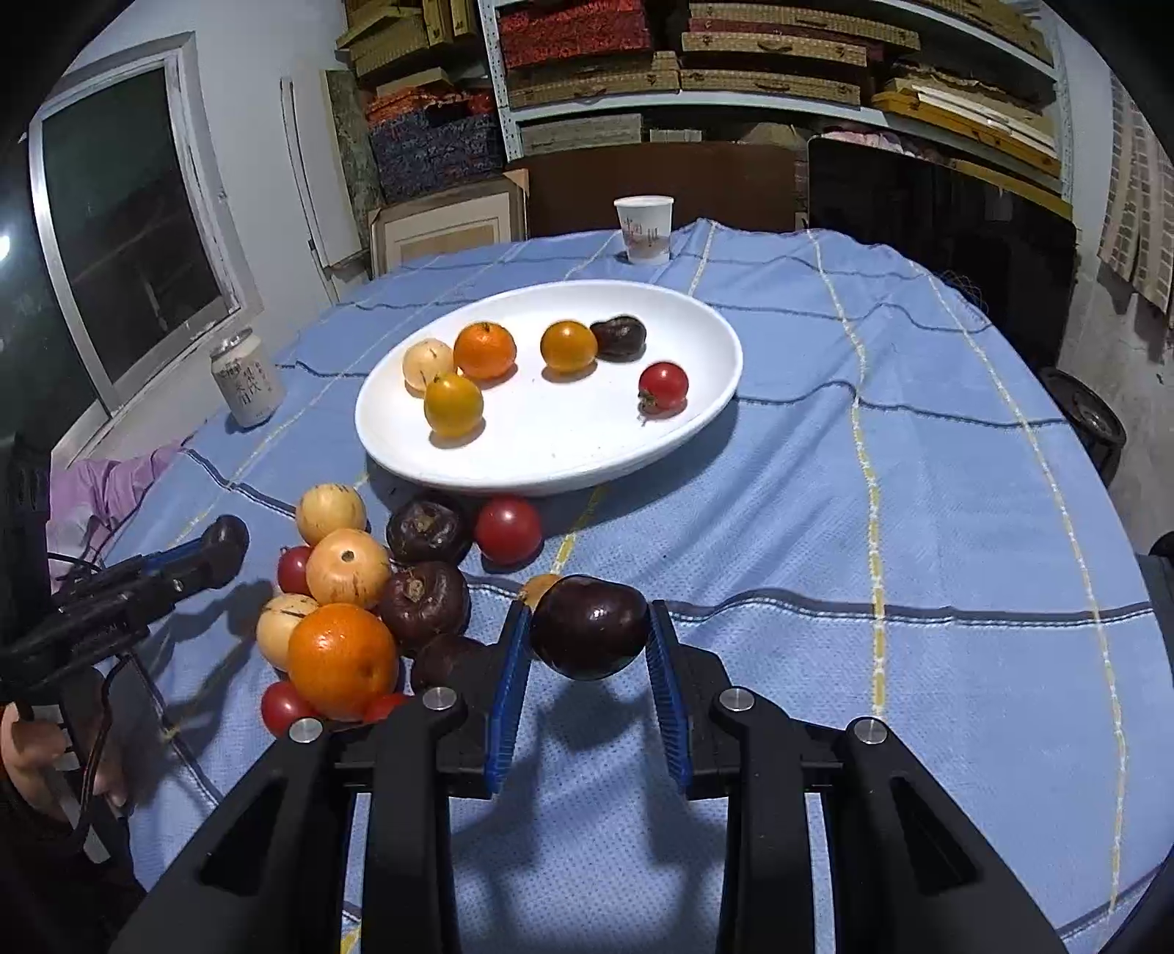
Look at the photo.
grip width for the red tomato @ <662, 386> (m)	0.03
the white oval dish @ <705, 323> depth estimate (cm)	30
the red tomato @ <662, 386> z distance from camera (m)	0.25
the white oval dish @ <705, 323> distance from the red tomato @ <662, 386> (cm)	9
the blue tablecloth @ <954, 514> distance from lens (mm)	188
